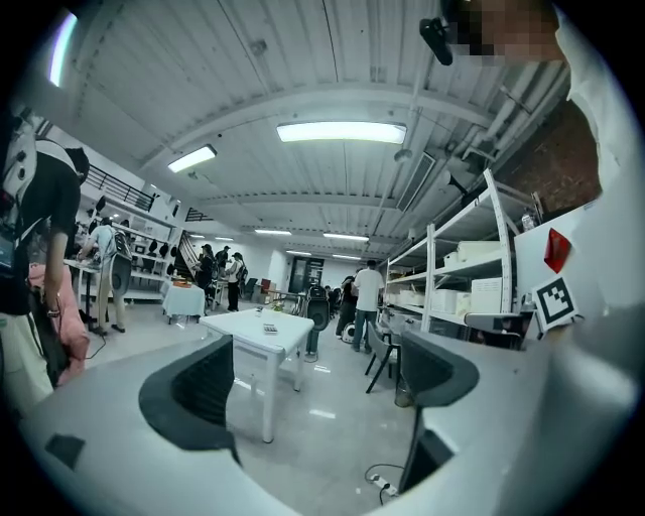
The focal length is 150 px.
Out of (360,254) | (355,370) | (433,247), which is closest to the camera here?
(433,247)

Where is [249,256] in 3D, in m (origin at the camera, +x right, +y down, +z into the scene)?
(-2.529, -0.140, 5.214)

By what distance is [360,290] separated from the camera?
9.143 feet

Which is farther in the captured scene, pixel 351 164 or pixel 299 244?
pixel 299 244

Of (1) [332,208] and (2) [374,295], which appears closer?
(2) [374,295]

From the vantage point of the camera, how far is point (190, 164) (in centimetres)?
163.7

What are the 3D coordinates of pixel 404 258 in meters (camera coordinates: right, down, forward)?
(1.553, -0.034, 2.558)

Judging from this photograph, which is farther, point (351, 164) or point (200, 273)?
point (200, 273)

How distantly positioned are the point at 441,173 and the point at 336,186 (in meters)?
1.688

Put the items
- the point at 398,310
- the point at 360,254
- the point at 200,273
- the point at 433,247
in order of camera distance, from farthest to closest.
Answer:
the point at 360,254
the point at 200,273
the point at 398,310
the point at 433,247

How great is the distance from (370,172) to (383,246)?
11.519ft

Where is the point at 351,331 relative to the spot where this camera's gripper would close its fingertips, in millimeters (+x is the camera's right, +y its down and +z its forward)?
(670, 1457, 2922)

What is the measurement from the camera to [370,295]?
8.767 feet

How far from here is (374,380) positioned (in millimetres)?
1347

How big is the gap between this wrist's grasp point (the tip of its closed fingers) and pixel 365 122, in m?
1.550

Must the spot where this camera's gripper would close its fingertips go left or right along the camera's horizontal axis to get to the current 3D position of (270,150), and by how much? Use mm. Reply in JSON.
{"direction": "left", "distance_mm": 718}

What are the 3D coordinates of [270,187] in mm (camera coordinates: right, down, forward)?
(-1003, -1494, 2877)

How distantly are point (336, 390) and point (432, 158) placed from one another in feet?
9.022

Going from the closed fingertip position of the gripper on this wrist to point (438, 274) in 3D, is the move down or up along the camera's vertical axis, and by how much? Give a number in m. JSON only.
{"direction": "down", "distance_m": 0.095}

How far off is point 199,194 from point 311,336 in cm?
442.6

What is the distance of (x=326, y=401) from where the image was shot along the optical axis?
1176 millimetres

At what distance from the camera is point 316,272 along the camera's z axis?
5256 millimetres

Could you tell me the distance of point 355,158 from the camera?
1.842 m

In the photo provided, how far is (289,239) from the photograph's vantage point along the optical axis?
5.164 metres

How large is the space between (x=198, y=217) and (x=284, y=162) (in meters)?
5.230

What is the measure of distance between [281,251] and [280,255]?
6.01 inches

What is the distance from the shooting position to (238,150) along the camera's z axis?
1868 mm
